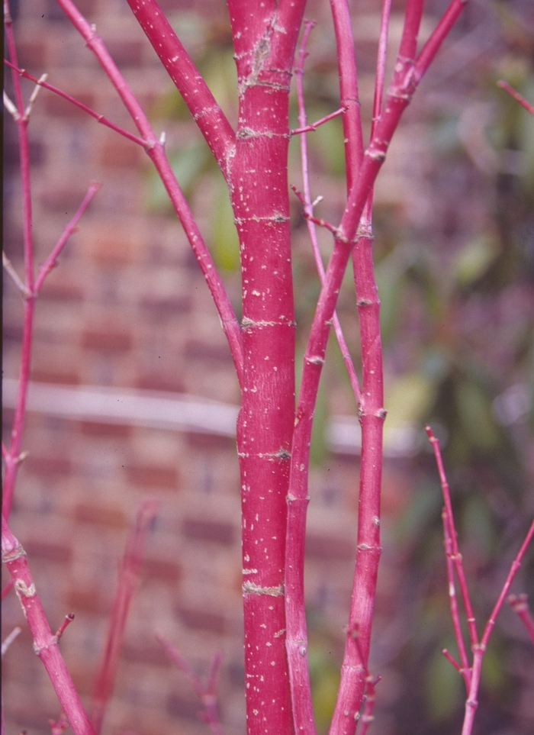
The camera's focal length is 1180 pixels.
- Depth to point column 177, row 254, please. Measure in m. A rough figure will do. Reply in plain English.
- Estimated at 1.9 m.
- Please determine how far apart the red brick @ column 105, row 430 and the green leaf @ column 223, row 232 are. Measure in m. A rough figure will do. Reply in plain English.
- Approximately 0.7 m.
- Estimate, in the real 3D scene, the distance from point column 260, row 632 to point column 71, row 470. Measure in m. A rough figure will do. Reply in plain English.
- Approximately 1.2 m.
- Report the depth value at point column 86, row 467. Measure in m. A rough figure will do. Reply in plain English.
- Roughly 1.9 m.
- Pick the farther one: the red brick @ column 105, row 430 or the green leaf @ column 223, row 232. Reply in plain English.
- That's the red brick.
- From where this photo was taken, how far away is the thick central stem @ column 266, row 368 (m)? A rough figure will do. Reply in plain English.
- Around 0.7 m.
- How far is point column 260, row 632 from where the picture was taken (m)? A rough figure will do. Reply in plain English.
- The depth is 0.7 m.
- What's the range from the camera to point column 71, row 470 (m)? A rough figure will do. Reply in plain English.
- Maybe 1.9 m.
